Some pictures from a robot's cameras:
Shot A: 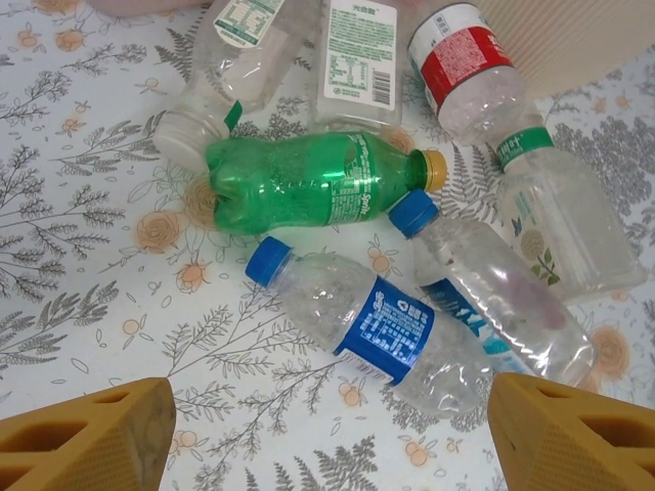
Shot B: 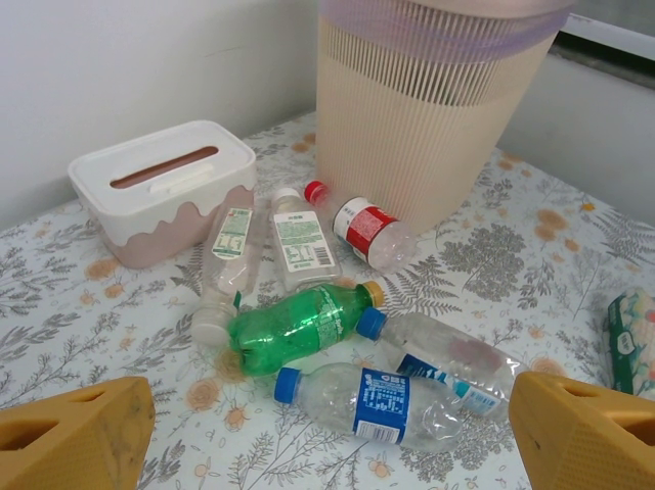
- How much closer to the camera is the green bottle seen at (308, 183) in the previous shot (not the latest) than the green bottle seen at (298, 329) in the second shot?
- 0.127 meters.
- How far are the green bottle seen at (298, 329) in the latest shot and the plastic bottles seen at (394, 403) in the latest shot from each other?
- Approx. 0.105 meters.
